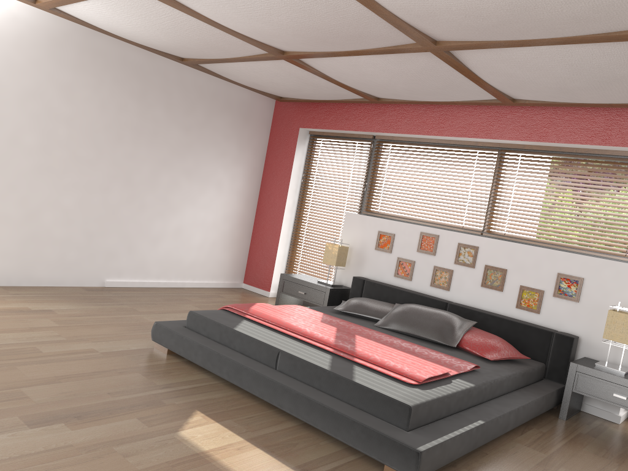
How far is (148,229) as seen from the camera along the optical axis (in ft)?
19.1

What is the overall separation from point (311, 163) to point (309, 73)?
1840mm

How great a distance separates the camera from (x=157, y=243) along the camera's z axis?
5952mm

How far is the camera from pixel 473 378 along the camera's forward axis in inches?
135

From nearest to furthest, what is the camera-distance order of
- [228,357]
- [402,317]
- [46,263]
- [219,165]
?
[228,357]
[402,317]
[46,263]
[219,165]

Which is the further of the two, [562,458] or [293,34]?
[293,34]

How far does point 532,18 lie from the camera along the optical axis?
2.75 m

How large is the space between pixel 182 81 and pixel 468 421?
4.52 metres

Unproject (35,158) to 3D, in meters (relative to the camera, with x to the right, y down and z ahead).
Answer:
(-2.49, -0.69, 4.85)

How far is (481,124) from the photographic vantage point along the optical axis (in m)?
5.10

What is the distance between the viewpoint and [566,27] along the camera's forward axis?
112 inches

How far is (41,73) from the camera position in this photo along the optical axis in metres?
4.77

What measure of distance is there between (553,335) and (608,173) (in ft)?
4.81

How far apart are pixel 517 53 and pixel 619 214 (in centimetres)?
191

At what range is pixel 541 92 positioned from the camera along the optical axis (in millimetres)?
4054

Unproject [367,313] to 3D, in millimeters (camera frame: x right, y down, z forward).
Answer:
(458, 675, 4692)

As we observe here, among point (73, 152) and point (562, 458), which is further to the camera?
point (73, 152)

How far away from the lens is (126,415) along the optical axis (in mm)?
2711

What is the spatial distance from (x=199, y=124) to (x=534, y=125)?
349 cm

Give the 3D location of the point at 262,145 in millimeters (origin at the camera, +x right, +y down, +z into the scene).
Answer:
(-646, -1141, 6860)

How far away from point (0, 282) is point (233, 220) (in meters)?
2.67

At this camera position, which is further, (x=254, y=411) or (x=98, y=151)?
(x=98, y=151)

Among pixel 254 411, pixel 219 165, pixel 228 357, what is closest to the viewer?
pixel 254 411
